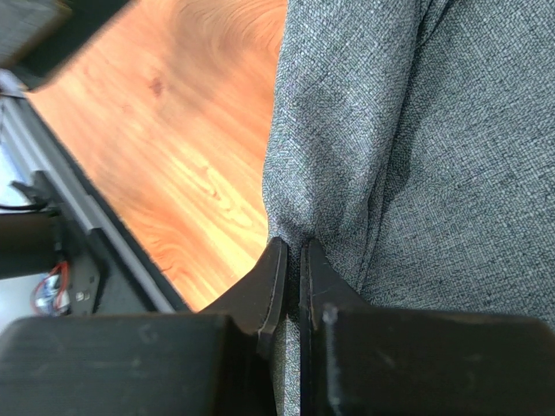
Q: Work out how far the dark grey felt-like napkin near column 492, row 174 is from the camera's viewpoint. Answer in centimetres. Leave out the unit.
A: 12.2
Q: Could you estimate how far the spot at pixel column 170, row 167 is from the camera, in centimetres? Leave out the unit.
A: 26.0
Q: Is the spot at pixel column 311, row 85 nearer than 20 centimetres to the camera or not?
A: yes
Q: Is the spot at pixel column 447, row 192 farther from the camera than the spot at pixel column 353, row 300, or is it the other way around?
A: spot at pixel column 447, row 192
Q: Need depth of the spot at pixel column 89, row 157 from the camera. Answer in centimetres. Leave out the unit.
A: 35.6
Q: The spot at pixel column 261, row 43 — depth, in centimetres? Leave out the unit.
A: 19.6
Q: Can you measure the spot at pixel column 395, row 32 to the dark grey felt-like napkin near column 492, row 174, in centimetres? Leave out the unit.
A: 5.8
